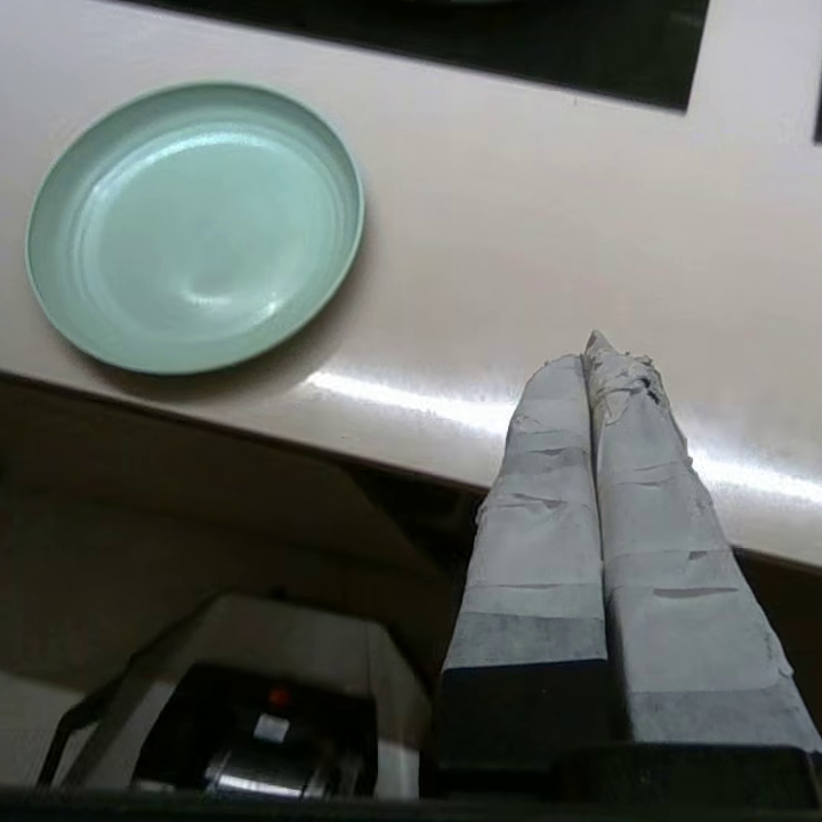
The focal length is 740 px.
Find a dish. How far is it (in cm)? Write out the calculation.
Position in the image: (195, 225)
Opposite edges: (39, 306), (347, 152)
Size in the image = sqrt((347 - 39)^2 + (306 - 152)^2) = 344 px
True size ≈ 19.2 cm
Depth = focal length * true size / size in the image = 740 * 19.2 / 344 = 41.3 cm
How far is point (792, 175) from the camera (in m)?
0.45
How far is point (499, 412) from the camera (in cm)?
40.6
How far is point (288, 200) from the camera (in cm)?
44.4
